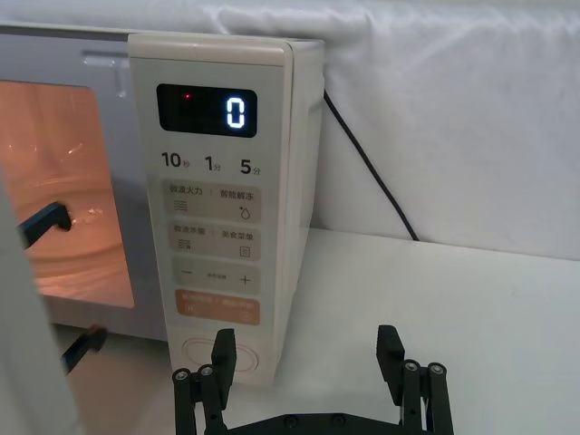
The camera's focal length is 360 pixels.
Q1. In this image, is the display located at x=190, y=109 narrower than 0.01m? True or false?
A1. false

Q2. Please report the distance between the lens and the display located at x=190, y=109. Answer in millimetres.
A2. 183

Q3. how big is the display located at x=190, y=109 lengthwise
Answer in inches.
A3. 2.0

